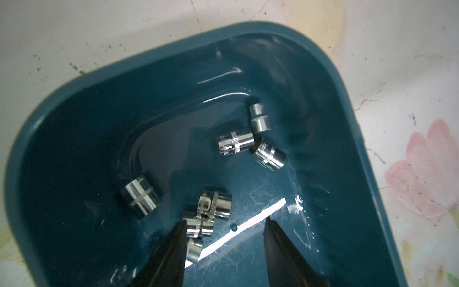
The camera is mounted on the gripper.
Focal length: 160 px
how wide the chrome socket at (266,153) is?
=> roughly 0.018 m
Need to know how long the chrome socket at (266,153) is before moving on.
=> roughly 0.029 m
